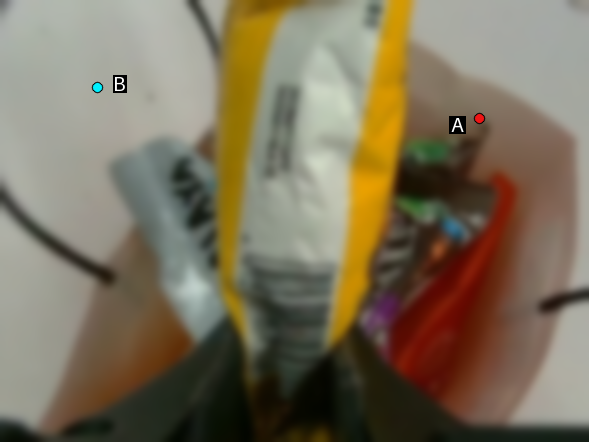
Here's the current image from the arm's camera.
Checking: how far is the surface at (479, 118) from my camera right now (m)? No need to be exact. It's roughly 0.25 m from the lens.
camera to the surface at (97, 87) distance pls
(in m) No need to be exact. Its depth is about 0.54 m.
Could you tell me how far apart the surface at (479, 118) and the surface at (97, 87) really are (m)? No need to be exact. roughly 0.39 m
